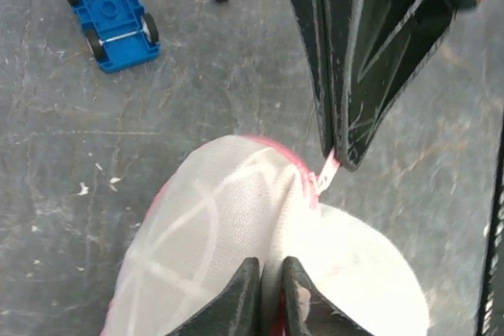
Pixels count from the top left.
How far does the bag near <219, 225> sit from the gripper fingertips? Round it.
around 3 cm
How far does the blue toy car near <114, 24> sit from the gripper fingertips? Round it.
around 30 cm
